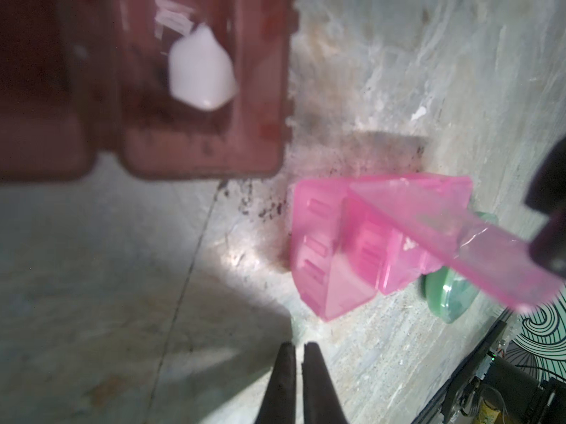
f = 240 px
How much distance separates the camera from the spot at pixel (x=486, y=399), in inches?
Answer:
About 11.9in.
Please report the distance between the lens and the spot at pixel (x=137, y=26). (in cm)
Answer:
About 4.9cm.
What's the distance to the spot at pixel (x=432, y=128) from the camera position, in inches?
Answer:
About 4.5in.
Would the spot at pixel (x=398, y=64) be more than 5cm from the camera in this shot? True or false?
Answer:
True.
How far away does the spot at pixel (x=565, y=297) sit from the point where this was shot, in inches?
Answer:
About 17.9in.
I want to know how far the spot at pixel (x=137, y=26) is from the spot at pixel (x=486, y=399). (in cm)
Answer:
About 48.6cm.
